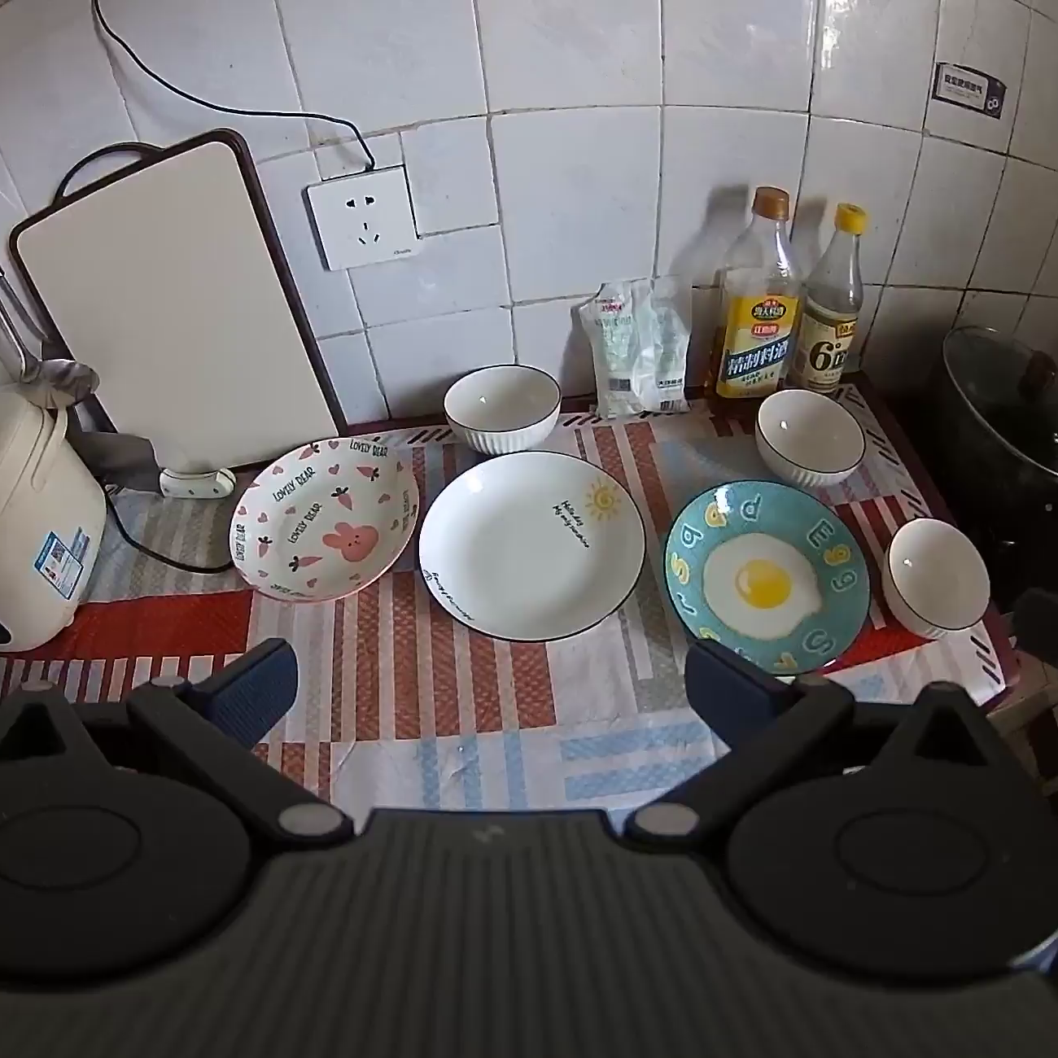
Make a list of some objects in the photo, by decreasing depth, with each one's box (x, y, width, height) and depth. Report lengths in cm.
white ribbed bowl: [444, 365, 118, 90], 65.0 cm
pink bear plate: [230, 438, 190, 164], 61.2 cm
white plastic packet: [578, 279, 111, 139], 60.1 cm
white ribbed bowl: [755, 389, 111, 99], 58.1 cm
white plate: [419, 451, 226, 190], 56.8 cm
glass sauce bottle: [789, 203, 78, 192], 52.8 cm
teal egg plate: [664, 481, 207, 194], 51.5 cm
white wall socket: [307, 166, 113, 104], 49.9 cm
white cutting board: [14, 140, 326, 332], 49.2 cm
white ribbed bowl: [881, 518, 109, 122], 45.5 cm

